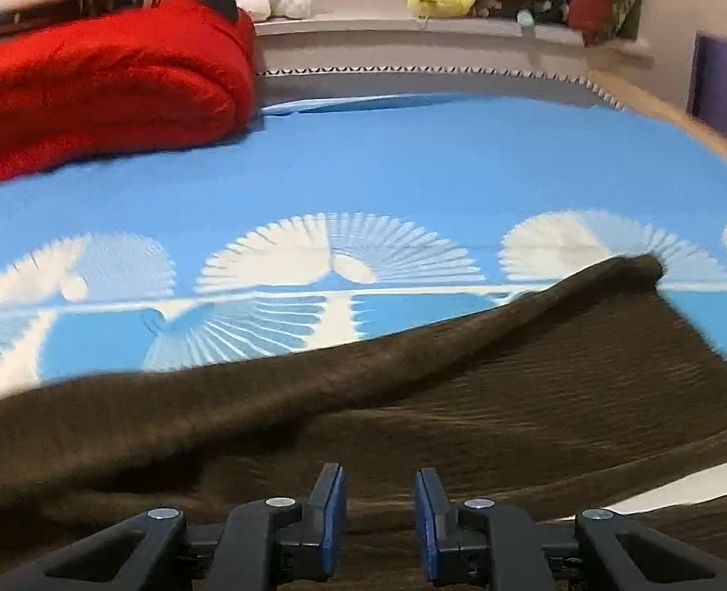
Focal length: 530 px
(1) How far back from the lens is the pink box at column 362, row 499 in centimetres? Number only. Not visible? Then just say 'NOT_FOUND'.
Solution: NOT_FOUND
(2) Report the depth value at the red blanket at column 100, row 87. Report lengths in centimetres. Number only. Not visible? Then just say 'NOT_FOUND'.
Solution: 74.6
